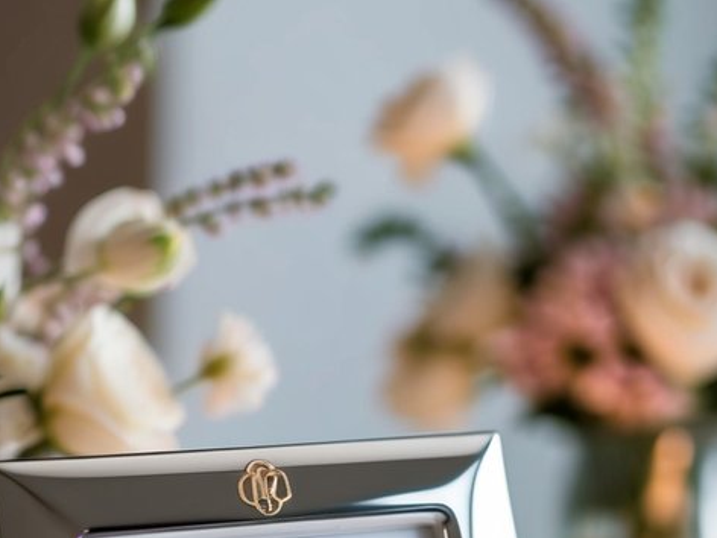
- For this image, determine the depth of the pink blossom cluster located at [58, 152]. Reply in plain English.
- The camera is 39.7 inches from the pink blossom cluster located at [58, 152].
